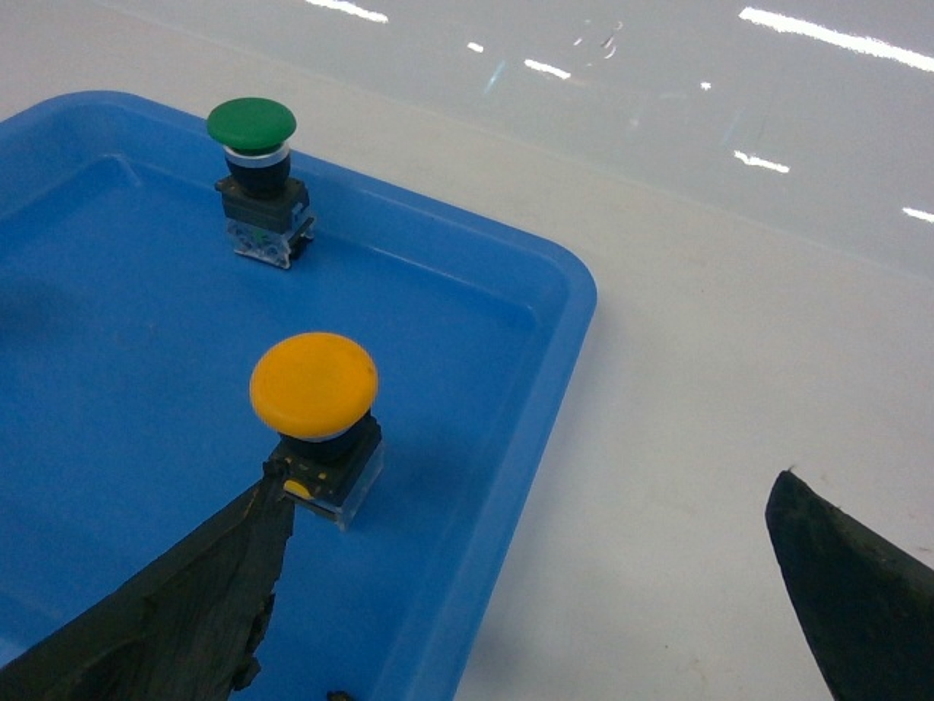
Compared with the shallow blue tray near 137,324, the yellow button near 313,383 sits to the right in the photo.
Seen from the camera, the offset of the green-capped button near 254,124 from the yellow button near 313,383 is 4.9 cm left, 11.2 cm up and 8.2 cm forward.
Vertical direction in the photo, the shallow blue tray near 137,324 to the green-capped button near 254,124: up.
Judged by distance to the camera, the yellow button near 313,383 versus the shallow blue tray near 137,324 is closer.
